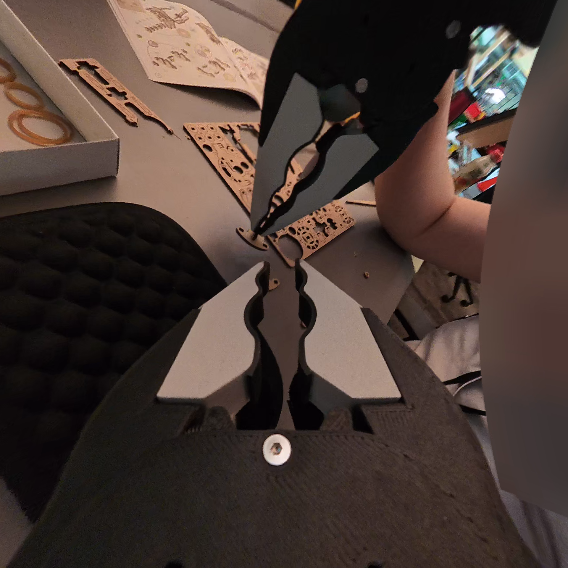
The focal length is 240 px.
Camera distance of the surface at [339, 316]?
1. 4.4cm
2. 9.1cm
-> 2
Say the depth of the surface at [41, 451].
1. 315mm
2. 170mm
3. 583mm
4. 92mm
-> 4
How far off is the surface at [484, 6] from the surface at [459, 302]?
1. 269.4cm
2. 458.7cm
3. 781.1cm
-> 1
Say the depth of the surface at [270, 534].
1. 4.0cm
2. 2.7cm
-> 1
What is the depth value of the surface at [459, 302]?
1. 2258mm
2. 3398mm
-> 1
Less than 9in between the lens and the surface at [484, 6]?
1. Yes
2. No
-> 1
